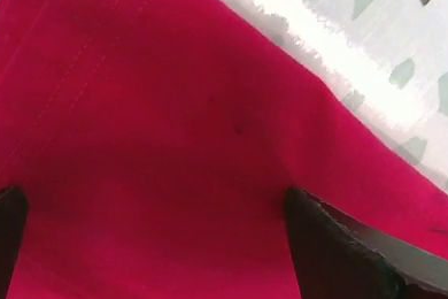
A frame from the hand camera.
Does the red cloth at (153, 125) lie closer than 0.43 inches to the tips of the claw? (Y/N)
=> N
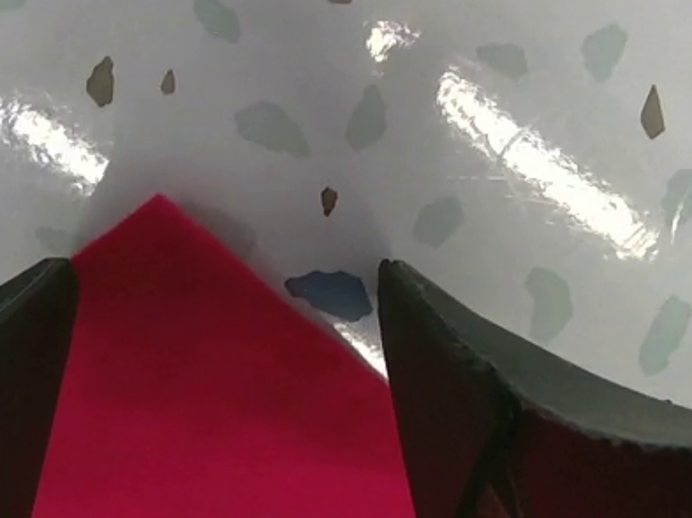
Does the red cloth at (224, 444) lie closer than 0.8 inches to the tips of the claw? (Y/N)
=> N
